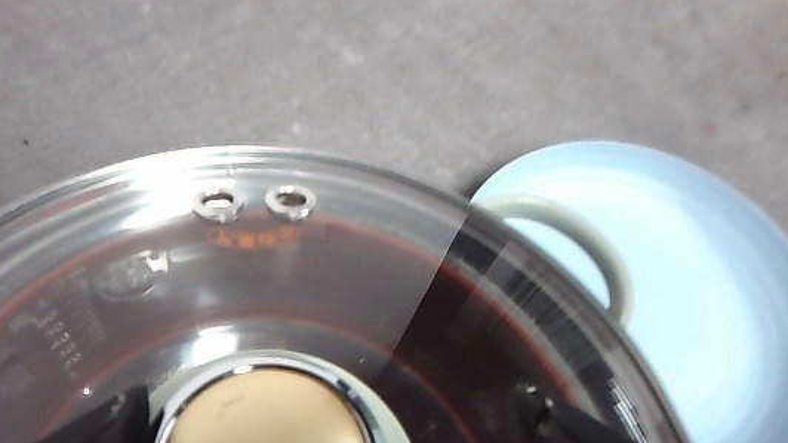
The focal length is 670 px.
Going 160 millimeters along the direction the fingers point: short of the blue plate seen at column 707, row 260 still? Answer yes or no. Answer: yes
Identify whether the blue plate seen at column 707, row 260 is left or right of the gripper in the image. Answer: right
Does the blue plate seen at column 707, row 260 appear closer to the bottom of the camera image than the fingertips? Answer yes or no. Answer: no
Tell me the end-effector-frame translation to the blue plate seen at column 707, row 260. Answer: right by 219 millimeters, down by 61 millimeters, forward by 256 millimeters
